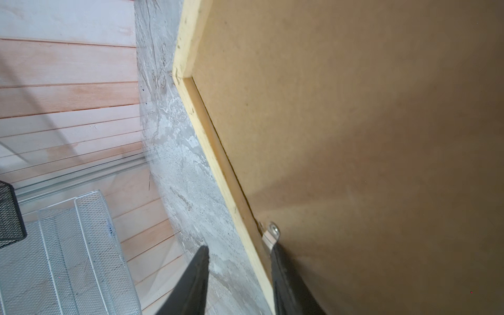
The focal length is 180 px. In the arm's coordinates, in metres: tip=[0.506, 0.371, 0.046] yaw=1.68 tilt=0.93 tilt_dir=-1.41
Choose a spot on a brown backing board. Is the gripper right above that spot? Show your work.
Brown backing board: at (352, 96)
Where the gripper would land: (256, 241)
Error right in the image ~ 0.026 m
Error up in the image ~ 0.080 m
Image right, in the arm's axes = (cos(yaw), sin(yaw)) = (cos(1.68), sin(1.68)) = (-0.109, 0.994)
Image up, in the arm's axes = (-sin(yaw), cos(yaw)) = (-0.994, -0.109)
Move = error right * image right + error up * image up = 0.026 * (-0.109, 0.994) + 0.080 * (-0.994, -0.109) = (-0.082, 0.017) m
Target = tip + move = (0.506, 0.371) + (-0.082, 0.017) = (0.424, 0.388) m
Length of the move = sqrt((-0.082)**2 + 0.017**2) = 0.084 m
Lined up (within 0.02 m)? 0.084 >= 0.02, so no
